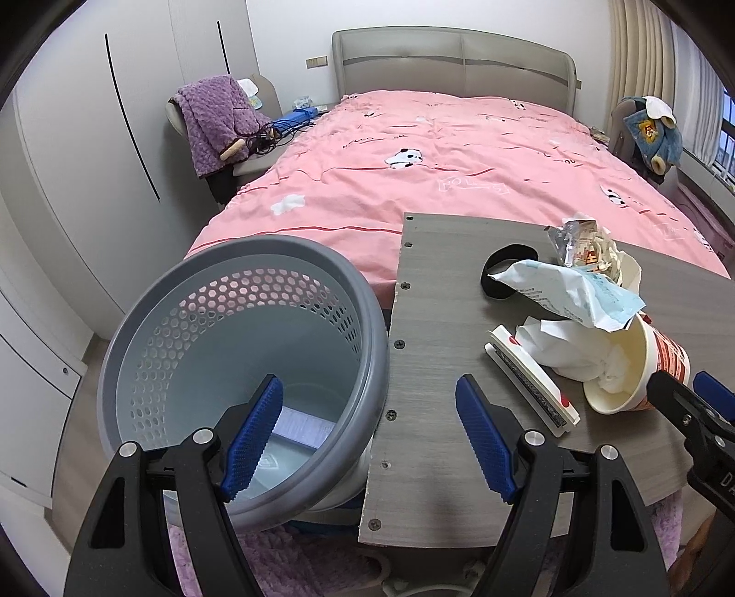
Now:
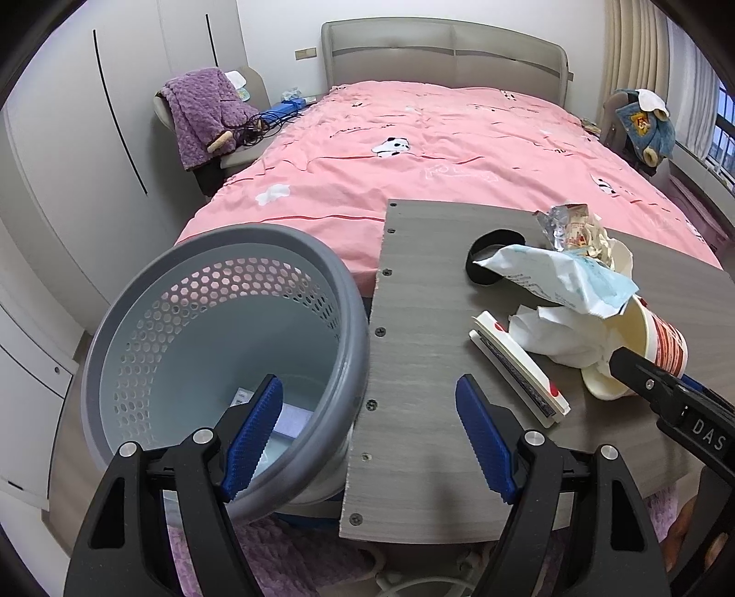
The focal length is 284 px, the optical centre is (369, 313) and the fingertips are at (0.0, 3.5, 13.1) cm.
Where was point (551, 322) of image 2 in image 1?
[550, 335]
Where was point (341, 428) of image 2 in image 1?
[362, 437]
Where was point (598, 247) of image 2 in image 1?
[608, 260]
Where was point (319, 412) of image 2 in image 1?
[344, 421]
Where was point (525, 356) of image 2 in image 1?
[538, 368]
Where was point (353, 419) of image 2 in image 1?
[373, 428]
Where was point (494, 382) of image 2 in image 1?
[507, 393]
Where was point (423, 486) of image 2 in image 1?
[437, 491]
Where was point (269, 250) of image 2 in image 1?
[287, 262]
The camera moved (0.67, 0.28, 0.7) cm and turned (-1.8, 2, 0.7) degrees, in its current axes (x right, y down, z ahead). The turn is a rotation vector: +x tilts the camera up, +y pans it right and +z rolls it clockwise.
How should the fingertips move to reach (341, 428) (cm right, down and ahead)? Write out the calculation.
Match in image 1: (362, 437)
Lens distortion: too large to triangulate
Depth by eye ≈ 14.1 cm
Right of the camera ≈ -1.5 cm
Down from the camera ≈ 6.1 cm
Offset = (right, down, depth) - fingertips = (-1.5, 6.1, 14.1) - (0.0, 3.5, 13.1) = (-1.5, 2.6, 1.0) cm
Between the fingers? no
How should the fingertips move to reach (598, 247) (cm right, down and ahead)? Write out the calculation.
Match in image 1: (608, 260)
Lens distortion: too large to triangulate
Depth by eye ≈ 19.1 cm
Right of the camera ≈ 21.1 cm
Down from the camera ≈ -6.1 cm
Offset = (right, down, depth) - fingertips = (21.1, -6.1, 19.1) - (0.0, 3.5, 13.1) = (21.1, -9.6, 6.0) cm
Between the fingers? no
